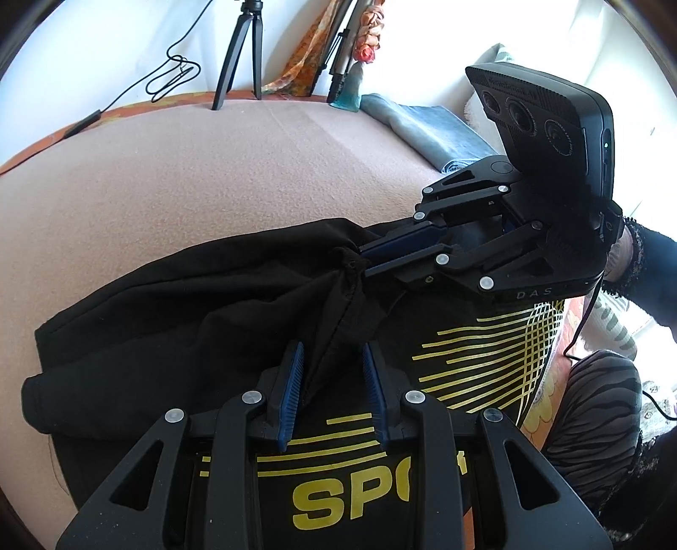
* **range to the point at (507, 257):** 4.4 inches
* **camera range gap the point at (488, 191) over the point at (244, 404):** 2.7 inches
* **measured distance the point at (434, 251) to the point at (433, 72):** 28.3 inches
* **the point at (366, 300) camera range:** 5.7 inches
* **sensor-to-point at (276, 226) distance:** 7.0 inches
